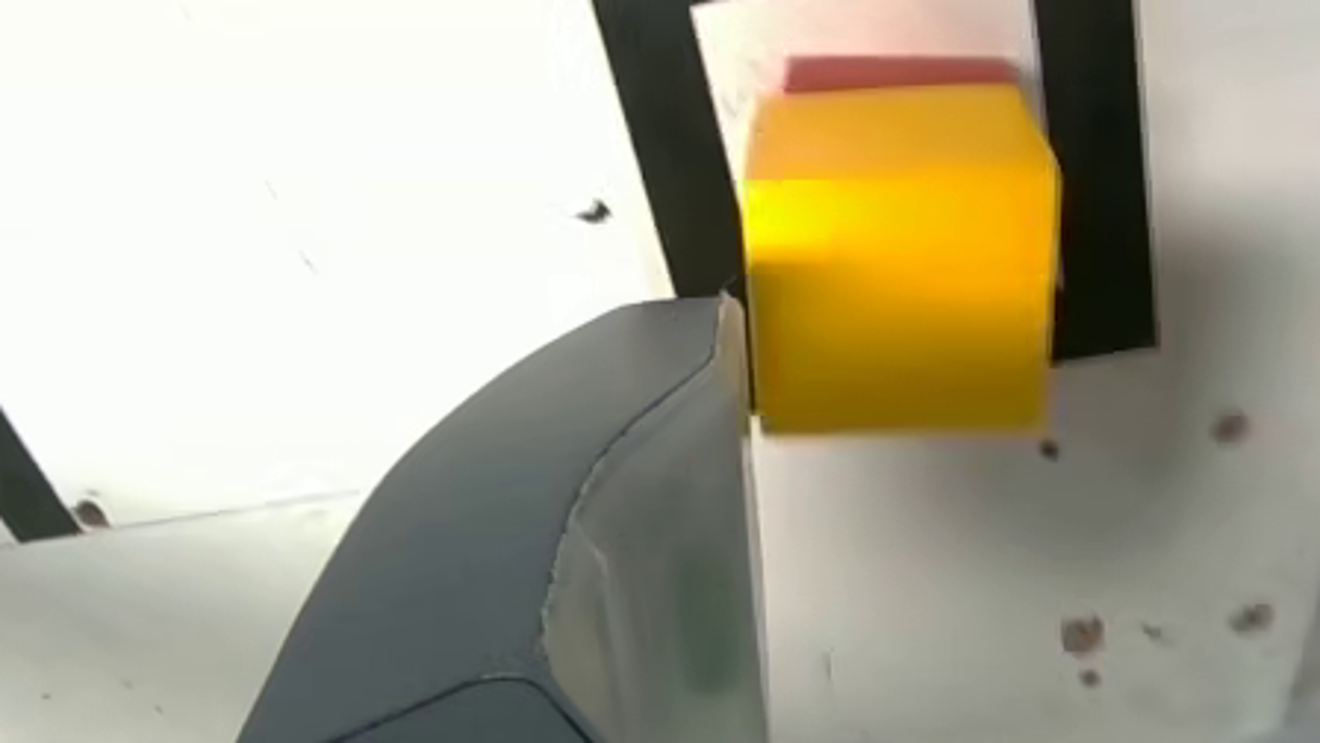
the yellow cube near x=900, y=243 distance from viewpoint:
153 millimeters
